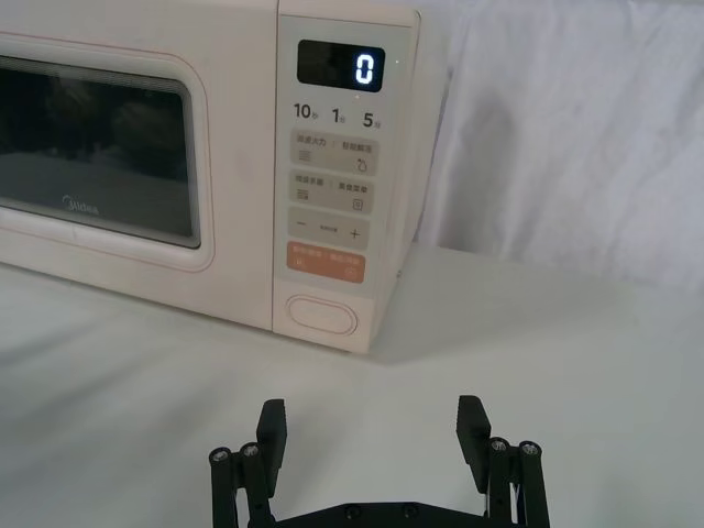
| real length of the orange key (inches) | 2.3 |
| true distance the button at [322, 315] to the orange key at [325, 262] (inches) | 1.8 |
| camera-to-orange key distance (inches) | 12.4 |
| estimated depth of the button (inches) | 13.3 |
